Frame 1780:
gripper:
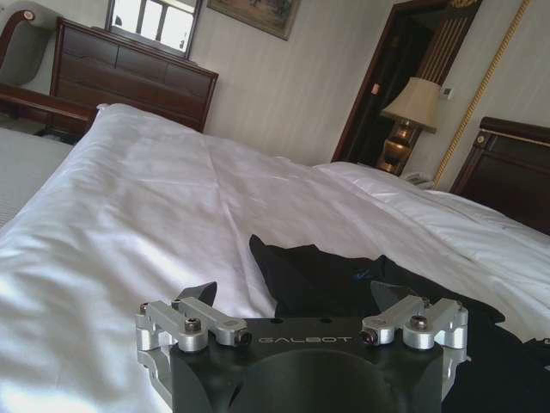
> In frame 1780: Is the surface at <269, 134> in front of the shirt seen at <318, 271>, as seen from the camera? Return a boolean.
False
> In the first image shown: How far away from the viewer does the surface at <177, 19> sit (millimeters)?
Approximately 2876 millimetres.
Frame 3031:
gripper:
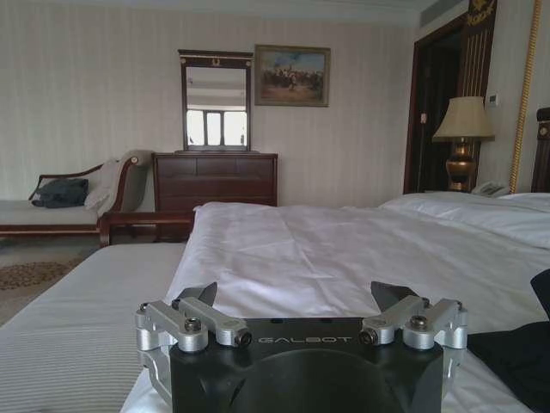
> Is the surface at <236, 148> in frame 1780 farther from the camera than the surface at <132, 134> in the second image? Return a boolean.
False
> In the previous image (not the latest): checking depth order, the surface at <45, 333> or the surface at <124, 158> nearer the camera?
The surface at <45, 333>.
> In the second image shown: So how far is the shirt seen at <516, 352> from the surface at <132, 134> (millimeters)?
Approximately 3584 millimetres.
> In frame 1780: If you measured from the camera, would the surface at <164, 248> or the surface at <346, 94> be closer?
The surface at <164, 248>.
